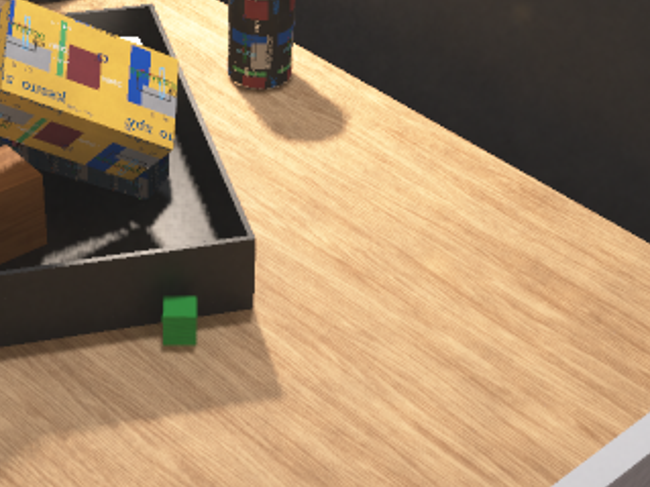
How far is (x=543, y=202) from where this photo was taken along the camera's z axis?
1.49 m

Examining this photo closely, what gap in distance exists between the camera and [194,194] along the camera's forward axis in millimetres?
1467

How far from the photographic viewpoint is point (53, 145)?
1.35m

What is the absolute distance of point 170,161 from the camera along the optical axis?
1.51 meters

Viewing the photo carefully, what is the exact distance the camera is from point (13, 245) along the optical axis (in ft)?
4.50

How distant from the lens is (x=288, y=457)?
1209mm

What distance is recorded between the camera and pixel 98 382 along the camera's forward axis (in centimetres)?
126.4
